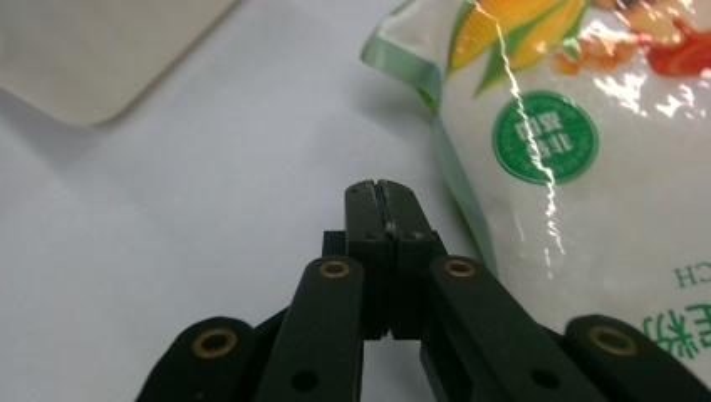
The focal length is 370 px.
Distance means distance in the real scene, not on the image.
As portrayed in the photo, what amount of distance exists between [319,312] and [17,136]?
208mm

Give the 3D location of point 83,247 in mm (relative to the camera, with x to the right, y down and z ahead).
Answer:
(-108, 18, 144)

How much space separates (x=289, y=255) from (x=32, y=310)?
10.0 cm

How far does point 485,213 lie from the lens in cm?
11.0

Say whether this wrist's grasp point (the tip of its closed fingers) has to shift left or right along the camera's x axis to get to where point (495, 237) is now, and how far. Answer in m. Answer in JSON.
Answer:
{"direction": "right", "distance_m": 0.033}

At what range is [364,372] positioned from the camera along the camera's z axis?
10.5 cm

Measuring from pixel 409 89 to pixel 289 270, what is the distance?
0.284ft

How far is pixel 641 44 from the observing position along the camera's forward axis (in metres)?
0.104

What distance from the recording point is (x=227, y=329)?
0.061 metres

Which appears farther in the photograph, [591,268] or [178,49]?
[178,49]

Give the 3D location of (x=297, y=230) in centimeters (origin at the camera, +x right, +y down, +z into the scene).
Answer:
(-2.0, 1.1, 12.9)

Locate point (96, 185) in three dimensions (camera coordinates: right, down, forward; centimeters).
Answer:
(-11.2, -0.7, 15.7)

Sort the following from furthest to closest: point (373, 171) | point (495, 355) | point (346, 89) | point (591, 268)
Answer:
point (346, 89)
point (373, 171)
point (591, 268)
point (495, 355)

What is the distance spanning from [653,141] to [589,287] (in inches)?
1.75

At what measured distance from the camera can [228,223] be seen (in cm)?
13.6

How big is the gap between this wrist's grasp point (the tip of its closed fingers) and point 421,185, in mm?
25

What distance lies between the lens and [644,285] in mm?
96

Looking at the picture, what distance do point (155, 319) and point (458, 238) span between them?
0.106 meters

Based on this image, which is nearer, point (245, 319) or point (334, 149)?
point (245, 319)

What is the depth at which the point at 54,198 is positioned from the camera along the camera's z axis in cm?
15.8

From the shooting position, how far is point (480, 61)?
111 mm

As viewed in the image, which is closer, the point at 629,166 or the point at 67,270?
the point at 629,166

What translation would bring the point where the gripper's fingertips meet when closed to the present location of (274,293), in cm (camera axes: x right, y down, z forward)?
(-3.6, 2.4, 0.8)

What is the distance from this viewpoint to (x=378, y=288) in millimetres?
79

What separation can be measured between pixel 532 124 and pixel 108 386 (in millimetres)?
156

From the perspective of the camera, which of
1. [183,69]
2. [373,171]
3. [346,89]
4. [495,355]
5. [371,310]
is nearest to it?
[495,355]

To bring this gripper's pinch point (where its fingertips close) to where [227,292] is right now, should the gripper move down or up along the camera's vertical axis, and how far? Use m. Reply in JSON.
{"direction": "down", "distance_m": 0.025}
